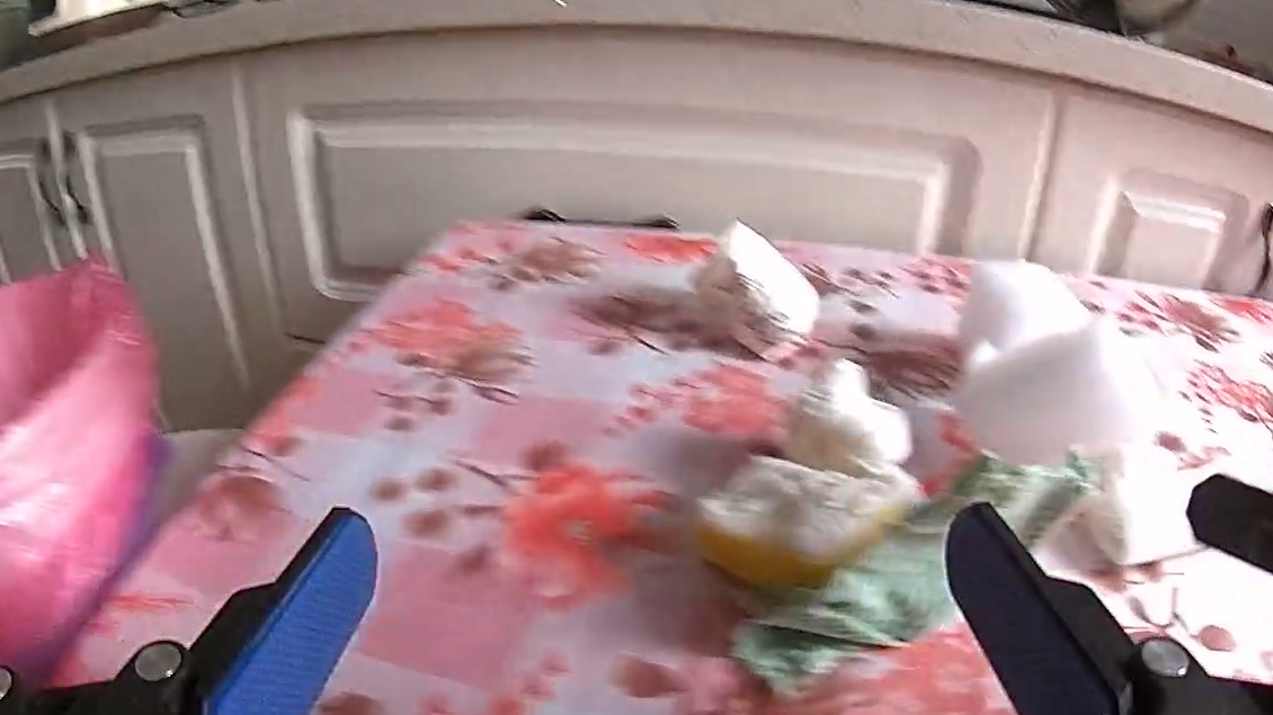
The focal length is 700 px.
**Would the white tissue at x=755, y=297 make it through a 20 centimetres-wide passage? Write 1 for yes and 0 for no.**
1

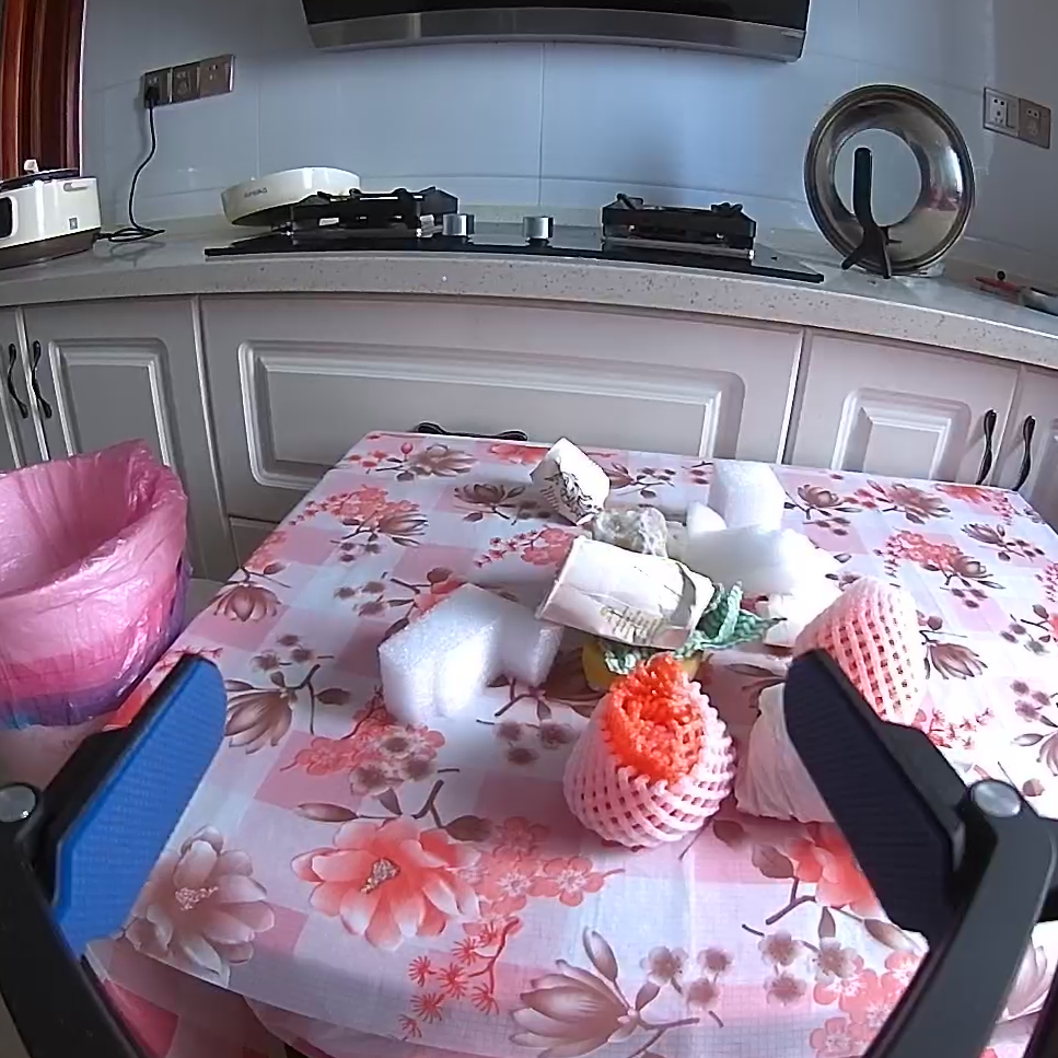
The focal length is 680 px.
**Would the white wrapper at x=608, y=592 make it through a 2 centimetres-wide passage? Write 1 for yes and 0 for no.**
0

